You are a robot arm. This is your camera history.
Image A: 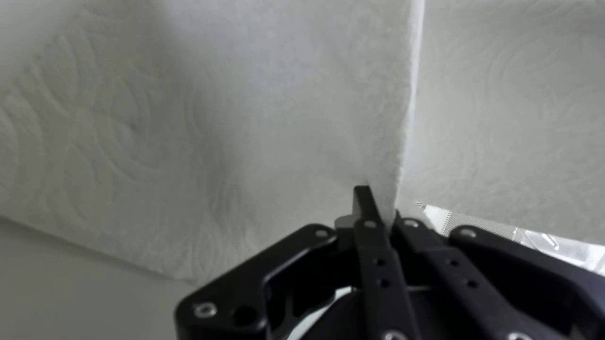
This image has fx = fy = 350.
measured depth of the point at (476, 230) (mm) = 120
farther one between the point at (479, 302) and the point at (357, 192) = point at (357, 192)
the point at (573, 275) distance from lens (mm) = 98
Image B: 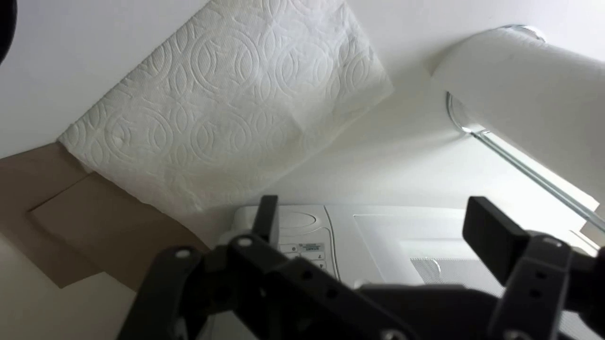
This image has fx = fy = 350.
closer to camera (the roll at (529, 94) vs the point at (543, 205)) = roll at (529, 94)
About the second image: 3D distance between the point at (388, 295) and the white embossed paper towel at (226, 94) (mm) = 274
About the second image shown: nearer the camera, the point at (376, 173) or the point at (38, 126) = point at (38, 126)
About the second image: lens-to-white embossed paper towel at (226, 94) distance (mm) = 327
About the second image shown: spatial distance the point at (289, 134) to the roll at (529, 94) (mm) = 216
